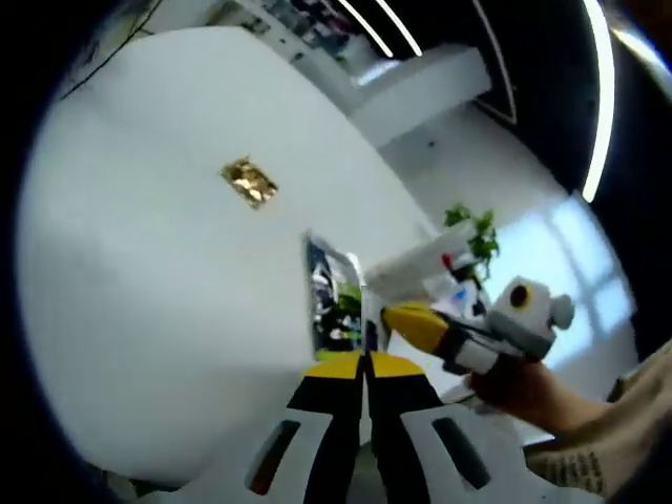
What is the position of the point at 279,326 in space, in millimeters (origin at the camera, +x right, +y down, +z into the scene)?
(-69, 60, 183)

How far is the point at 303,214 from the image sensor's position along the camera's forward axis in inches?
11.52

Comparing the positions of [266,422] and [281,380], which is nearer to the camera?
[266,422]

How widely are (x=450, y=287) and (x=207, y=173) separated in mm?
338

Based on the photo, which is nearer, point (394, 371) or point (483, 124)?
point (394, 371)

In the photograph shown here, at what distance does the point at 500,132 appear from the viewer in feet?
7.52

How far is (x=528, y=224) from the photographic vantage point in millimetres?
1888

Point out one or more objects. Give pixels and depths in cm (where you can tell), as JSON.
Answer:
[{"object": "white table", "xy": [158, 273]}, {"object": "gold wrapper", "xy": [249, 182], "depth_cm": 22.6}, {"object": "sachet", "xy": [334, 299], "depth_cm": 25.8}]

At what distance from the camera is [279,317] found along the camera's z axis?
0.616 feet

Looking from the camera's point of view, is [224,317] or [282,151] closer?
[224,317]

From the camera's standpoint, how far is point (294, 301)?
0.21 m

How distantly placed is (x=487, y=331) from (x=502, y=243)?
7.661 feet

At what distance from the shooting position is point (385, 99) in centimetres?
211.9

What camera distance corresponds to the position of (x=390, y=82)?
2013 mm

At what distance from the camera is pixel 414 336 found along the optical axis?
153 millimetres

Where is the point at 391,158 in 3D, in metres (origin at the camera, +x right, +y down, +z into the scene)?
(0.517, -1.538, 3.152)

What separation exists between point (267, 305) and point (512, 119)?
355.5 cm

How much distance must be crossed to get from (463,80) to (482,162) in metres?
1.12
